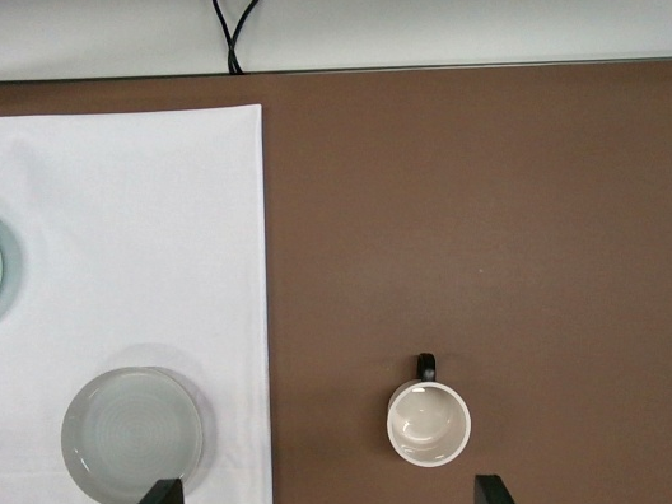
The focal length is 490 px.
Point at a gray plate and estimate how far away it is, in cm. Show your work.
Position in the image: (130, 438)
Edge pixels: (66, 466), (197, 401)
Size in the image = √((197 − 66)² + (466 − 401)²) = 146 px
Actual size ≈ 19.3 cm
Distance from the camera = focal length × actual size / size in the image = 490 × 19.3 / 146 = 64.8 cm
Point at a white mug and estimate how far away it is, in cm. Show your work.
Position in the image: (429, 421)
Edge pixels: (402, 385), (452, 459)
Size in the image = √((452 − 402)² + (459 − 385)²) = 89 px
Actual size ≈ 10.6 cm
Distance from the camera = focal length × actual size / size in the image = 490 × 10.6 / 89 = 58.4 cm
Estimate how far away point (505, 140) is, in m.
0.653
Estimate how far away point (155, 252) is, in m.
0.659
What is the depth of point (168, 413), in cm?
64.2
